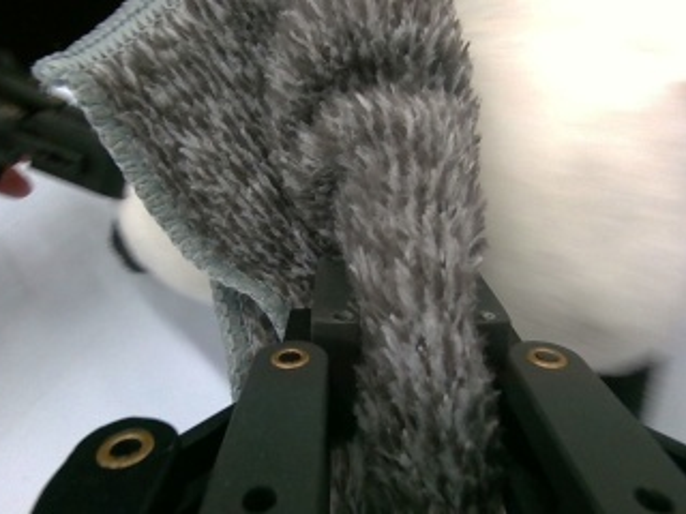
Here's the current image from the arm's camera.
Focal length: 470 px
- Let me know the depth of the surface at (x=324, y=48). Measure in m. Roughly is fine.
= 0.09
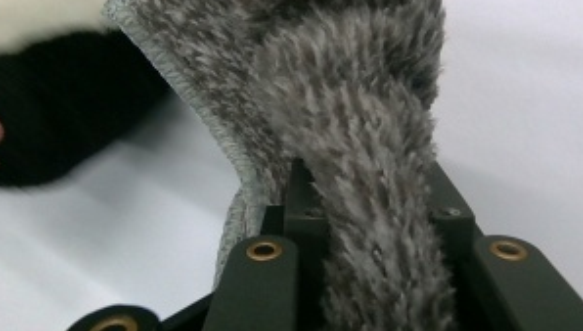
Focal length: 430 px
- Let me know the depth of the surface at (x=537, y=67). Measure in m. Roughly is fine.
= 0.17
